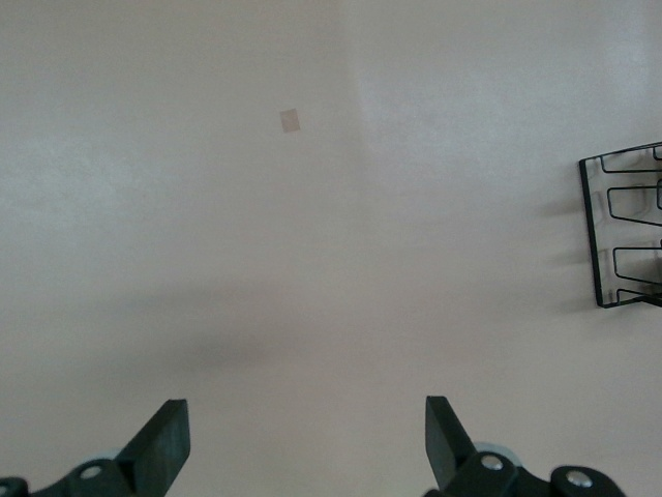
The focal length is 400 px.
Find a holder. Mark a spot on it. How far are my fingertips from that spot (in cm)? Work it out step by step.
Where the fingertips would meet: pixel (309, 404), depth ~ 16.4 cm
Holder: pixel (597, 229), depth ~ 58.8 cm
Forward = object depth - fingertip depth = 58.8 - 16.4 = 42.4 cm
Right of the fingertips ~ 39.9 cm
Down from the fingertips ~ -9.7 cm
Total distance = sqrt(forward**2 + right**2 + down**2) = sqrt(42.4**2 + 39.9**2 + (-9.7)**2) = 59.0 cm
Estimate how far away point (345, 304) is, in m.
0.596
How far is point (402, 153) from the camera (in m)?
0.569
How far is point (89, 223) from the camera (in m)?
0.574
